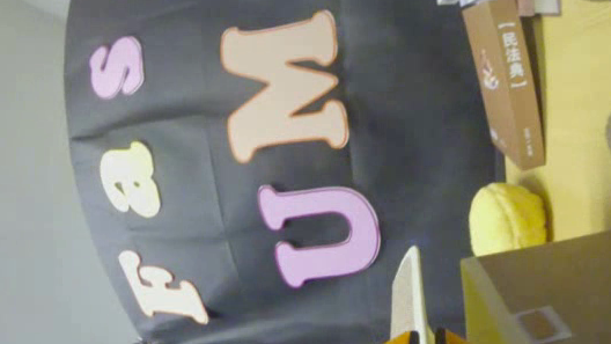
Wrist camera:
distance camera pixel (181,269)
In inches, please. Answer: 44.6
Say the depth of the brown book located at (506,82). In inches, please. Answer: 17.9
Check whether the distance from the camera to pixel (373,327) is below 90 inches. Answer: Yep.
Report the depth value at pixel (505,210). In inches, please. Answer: 18.8
